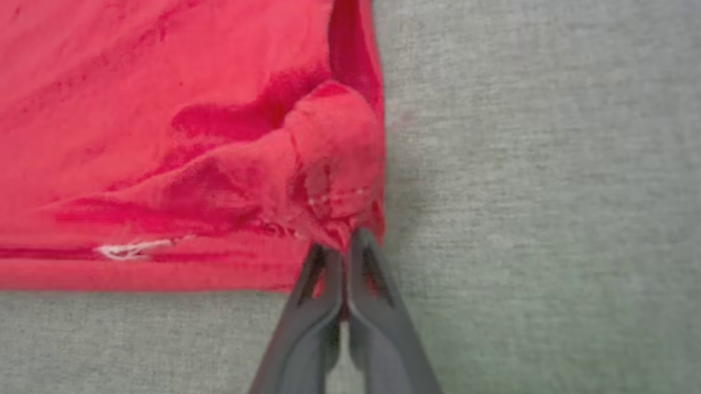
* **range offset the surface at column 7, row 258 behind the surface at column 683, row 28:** 2.1 cm
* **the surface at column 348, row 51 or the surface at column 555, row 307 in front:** the surface at column 555, row 307
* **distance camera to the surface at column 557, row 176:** 11.7 cm
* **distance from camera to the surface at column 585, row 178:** 11.6 cm
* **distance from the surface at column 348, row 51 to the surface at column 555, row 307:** 9.6 cm
